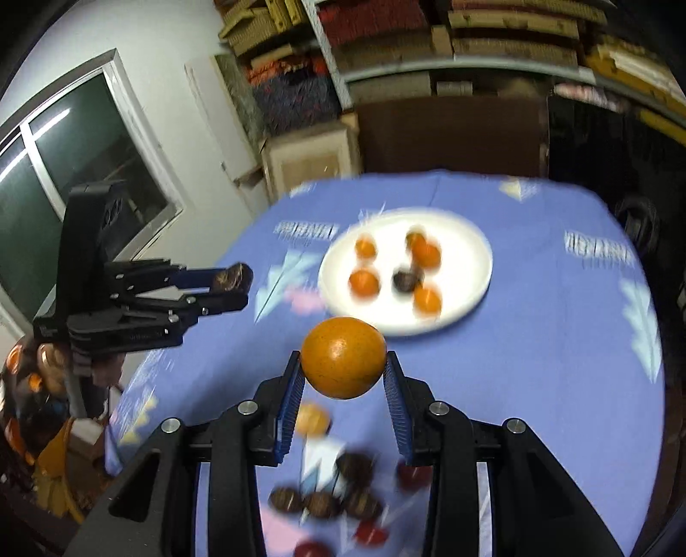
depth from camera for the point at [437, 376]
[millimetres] Depth: 274 millimetres.
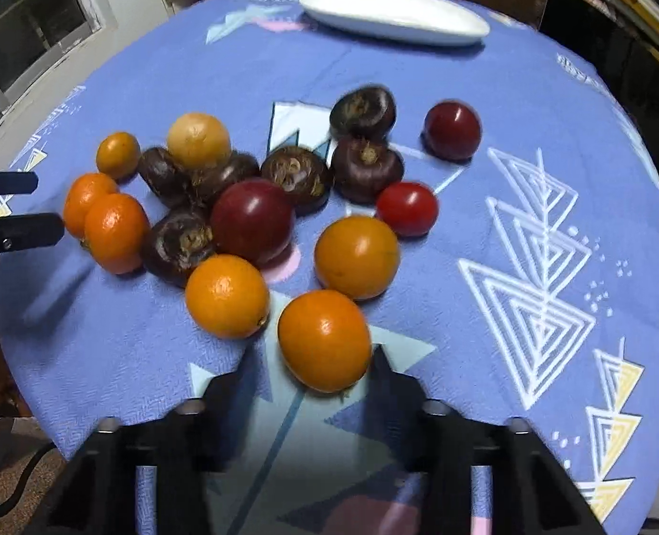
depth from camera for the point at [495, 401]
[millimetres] Depth: 113 millimetres.
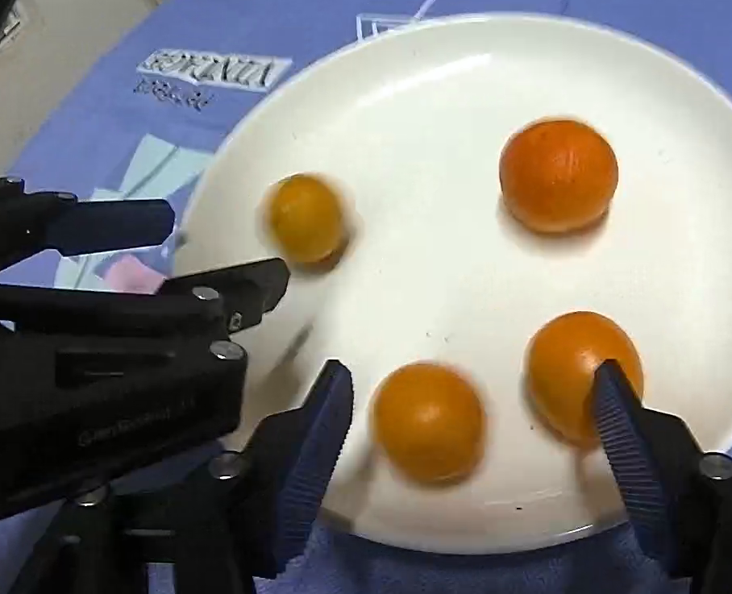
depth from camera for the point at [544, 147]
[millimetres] Depth: 164 millimetres.
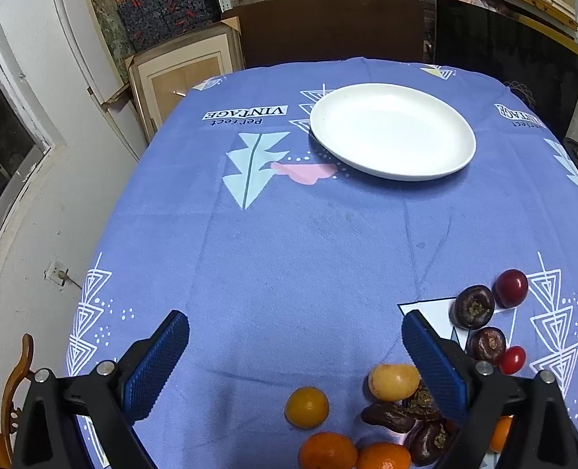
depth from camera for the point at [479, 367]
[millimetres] Depth: 60 millimetres.
